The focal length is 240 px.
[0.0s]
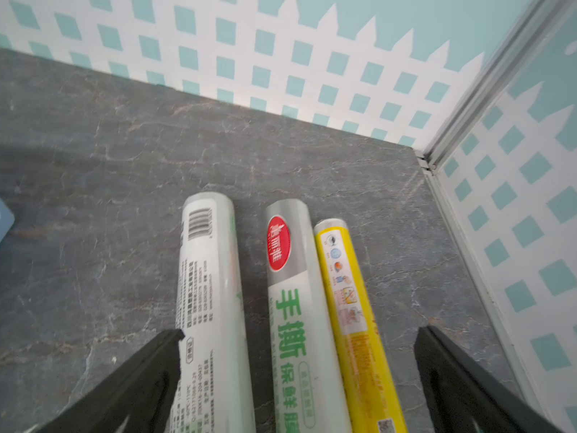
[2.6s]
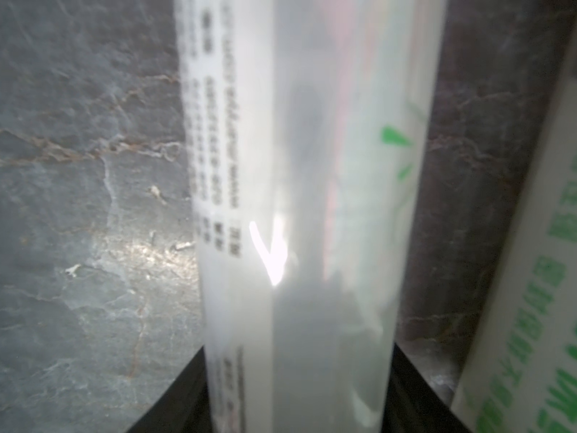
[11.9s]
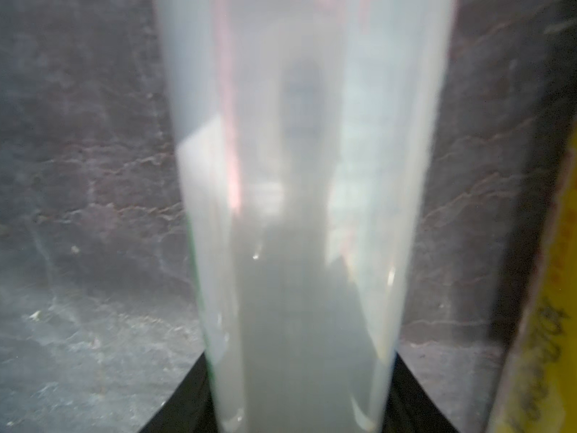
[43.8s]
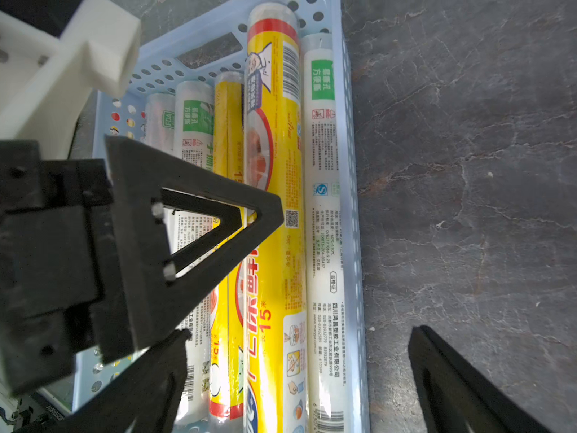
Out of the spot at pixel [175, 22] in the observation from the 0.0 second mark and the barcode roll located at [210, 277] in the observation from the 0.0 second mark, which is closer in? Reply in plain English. the barcode roll located at [210, 277] in the observation from the 0.0 second mark
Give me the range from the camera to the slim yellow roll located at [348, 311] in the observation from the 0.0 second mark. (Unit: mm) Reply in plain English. Around 201mm.
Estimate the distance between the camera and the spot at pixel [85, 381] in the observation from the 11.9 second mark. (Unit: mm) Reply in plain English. I'd say 132mm.
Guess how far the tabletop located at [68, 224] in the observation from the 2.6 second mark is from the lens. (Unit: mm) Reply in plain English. That's 92mm.
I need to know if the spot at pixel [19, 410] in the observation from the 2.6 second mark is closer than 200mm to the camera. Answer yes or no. yes
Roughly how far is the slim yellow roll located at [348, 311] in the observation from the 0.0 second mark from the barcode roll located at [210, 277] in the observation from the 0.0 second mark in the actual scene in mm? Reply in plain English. Estimated: 114mm.
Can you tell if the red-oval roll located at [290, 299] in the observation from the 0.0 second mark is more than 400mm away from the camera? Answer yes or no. no
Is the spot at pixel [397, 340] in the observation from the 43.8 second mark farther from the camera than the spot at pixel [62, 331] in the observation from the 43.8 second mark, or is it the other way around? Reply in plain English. The farther one is the spot at pixel [397, 340] in the observation from the 43.8 second mark.
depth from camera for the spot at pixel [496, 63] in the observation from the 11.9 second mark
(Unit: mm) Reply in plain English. Depth: 64mm.
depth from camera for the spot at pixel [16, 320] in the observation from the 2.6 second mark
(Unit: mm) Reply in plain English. I'd say 106mm.
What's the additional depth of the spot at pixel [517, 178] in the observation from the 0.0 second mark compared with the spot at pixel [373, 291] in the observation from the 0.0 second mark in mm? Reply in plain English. The spot at pixel [517, 178] in the observation from the 0.0 second mark is farther by 68mm.
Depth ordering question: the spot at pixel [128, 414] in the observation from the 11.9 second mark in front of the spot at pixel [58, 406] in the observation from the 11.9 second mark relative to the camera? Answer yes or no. yes
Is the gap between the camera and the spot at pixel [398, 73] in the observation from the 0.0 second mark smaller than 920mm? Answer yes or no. yes
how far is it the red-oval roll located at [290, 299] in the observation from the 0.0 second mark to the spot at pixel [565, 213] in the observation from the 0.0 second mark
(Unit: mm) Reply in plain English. It's about 331mm.
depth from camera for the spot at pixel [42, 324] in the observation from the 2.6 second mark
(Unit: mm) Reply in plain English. Looks like 106mm.
